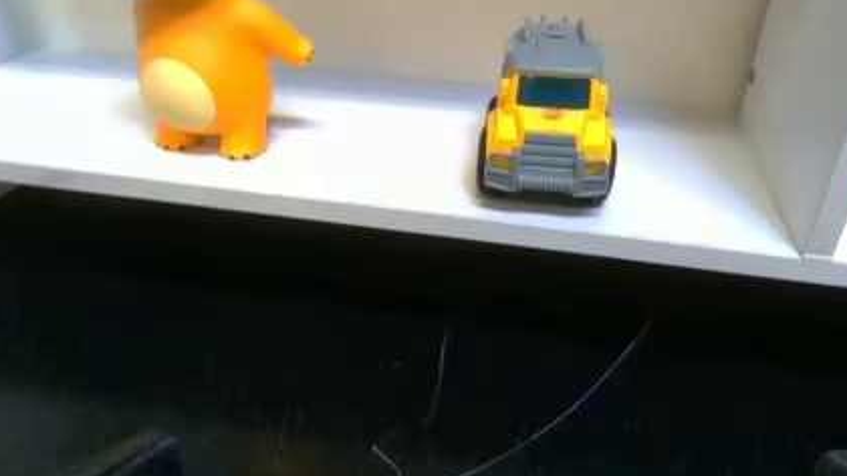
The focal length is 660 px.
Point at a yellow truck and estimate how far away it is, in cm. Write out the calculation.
Location: (549, 109)
Edge pixels: (491, 102), (609, 115)
Size in the image = √((609 - 491)² + (115 - 102)²) = 119 px
Real size ≈ 5.4 cm
Depth = focal length × real size / size in the image = 660 × 5.4 / 119 = 29.9 cm
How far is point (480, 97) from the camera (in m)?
0.444
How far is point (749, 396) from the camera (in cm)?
33.8
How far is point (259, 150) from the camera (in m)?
0.352
